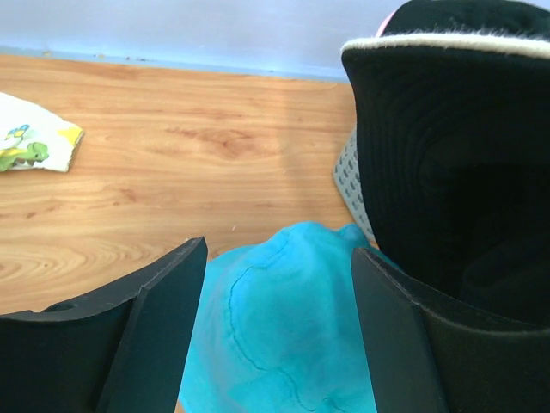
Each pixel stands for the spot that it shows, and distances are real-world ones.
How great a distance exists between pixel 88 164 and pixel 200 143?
6.13 inches

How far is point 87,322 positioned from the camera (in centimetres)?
6.0

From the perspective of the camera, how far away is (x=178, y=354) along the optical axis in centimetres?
11.4

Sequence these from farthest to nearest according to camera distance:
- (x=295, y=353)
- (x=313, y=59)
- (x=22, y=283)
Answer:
(x=313, y=59) > (x=22, y=283) > (x=295, y=353)

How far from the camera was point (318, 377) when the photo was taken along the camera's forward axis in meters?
0.186

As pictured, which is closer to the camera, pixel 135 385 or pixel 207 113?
pixel 135 385

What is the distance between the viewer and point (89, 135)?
47.1cm

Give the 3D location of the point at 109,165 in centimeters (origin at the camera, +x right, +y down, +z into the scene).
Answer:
(-23.5, -6.0, 45.8)

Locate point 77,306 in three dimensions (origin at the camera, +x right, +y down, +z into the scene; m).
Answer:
(-0.045, 0.022, 0.074)

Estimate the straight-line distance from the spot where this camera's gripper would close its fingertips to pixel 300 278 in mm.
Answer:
57

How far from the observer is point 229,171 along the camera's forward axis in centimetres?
50.1

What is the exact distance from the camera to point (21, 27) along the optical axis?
496 mm

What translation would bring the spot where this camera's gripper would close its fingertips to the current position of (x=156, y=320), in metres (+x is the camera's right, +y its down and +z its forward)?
(-0.034, 0.012, -0.056)

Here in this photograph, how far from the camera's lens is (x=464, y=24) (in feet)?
1.216

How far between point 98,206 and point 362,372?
0.384 meters

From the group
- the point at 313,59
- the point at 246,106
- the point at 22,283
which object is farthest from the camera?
the point at 313,59

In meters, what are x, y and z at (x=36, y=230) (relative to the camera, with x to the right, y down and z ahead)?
(-0.293, 0.025, 0.399)

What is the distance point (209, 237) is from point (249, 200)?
80 mm

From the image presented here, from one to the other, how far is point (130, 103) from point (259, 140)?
20.6 centimetres

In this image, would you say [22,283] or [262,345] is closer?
[262,345]

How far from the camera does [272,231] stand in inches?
18.64

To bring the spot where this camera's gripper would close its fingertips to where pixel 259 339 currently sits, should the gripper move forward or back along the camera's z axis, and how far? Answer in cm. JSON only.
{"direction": "forward", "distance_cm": 4.1}

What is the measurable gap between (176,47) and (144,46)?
0.051 meters

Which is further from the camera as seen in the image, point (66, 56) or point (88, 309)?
point (66, 56)

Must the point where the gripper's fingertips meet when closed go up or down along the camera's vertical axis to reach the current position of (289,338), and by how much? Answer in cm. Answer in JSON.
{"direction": "down", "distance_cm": 5.5}

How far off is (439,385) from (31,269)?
17.54 inches

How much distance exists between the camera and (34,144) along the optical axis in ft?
1.368
